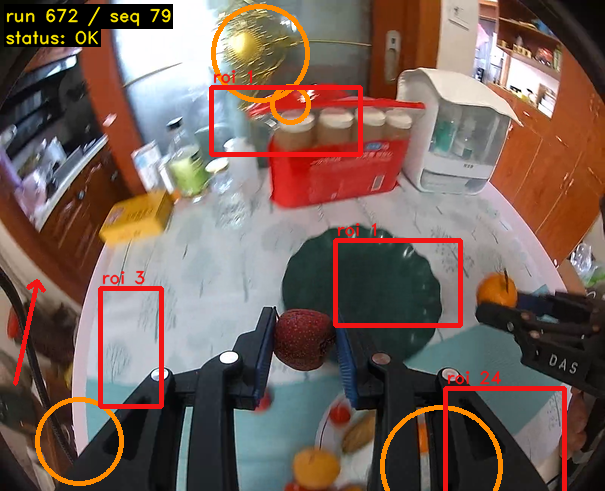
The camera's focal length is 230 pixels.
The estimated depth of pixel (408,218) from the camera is 444 mm.
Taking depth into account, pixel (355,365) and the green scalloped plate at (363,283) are 284 mm apart.
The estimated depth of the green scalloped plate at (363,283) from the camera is 346 mm.
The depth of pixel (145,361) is 275 mm.
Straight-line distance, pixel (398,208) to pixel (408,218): 33 mm.
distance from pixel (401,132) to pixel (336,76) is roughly 240 mm
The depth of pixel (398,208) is 462 mm.
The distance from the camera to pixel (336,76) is 436 mm.
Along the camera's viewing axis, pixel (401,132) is 360 mm out.
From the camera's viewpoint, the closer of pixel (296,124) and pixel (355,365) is pixel (355,365).
